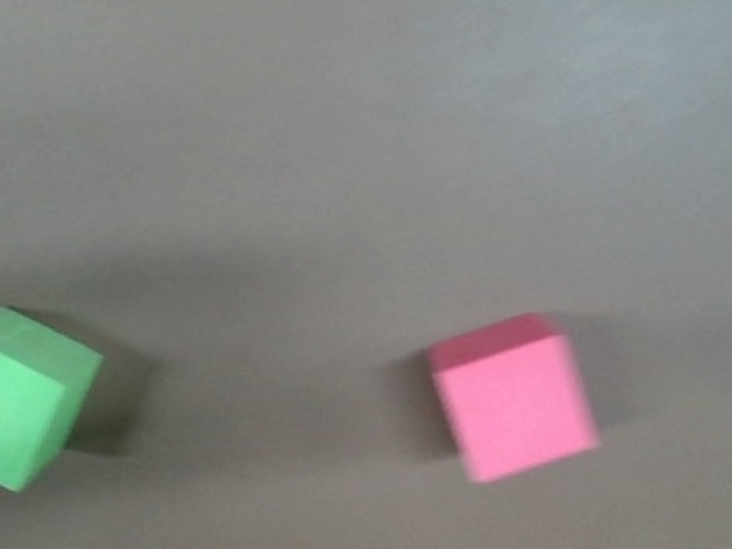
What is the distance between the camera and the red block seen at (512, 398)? Depth: 381 millimeters.
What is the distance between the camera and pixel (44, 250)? Depth: 426 millimeters.
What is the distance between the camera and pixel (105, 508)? Depth: 448 millimeters.
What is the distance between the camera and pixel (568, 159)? Depth: 416 millimeters.
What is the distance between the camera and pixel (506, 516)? Depth: 448 millimeters.
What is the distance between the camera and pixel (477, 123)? Depth: 414 millimeters.
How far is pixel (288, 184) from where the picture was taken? About 419 millimeters.
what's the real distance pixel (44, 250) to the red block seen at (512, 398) 254 millimeters
